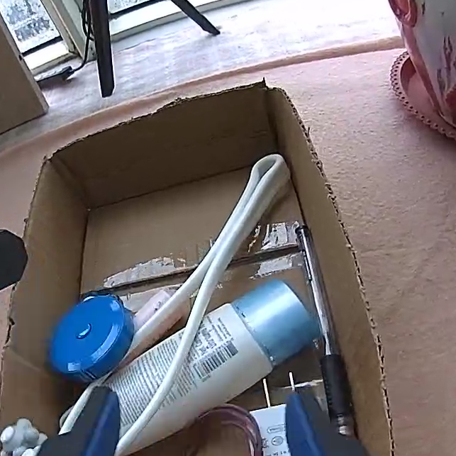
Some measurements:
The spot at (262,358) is 0.03 m above the table.
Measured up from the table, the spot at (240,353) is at 0.03 m.
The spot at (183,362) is 0.04 m above the table.
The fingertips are 0.10 m off the table.
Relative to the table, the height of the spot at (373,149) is 0.00 m.
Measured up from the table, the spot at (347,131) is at 0.00 m.
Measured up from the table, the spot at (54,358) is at 0.03 m.
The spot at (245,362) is 0.03 m above the table.
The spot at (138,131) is 0.06 m above the table.
